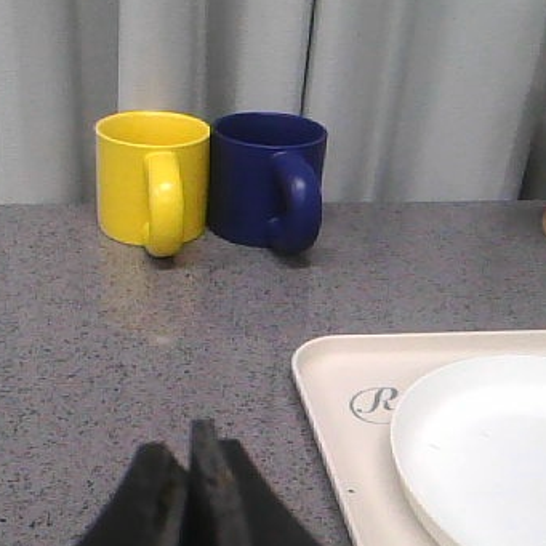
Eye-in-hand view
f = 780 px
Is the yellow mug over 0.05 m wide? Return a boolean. true
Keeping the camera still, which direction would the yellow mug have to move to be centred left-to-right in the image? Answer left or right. right
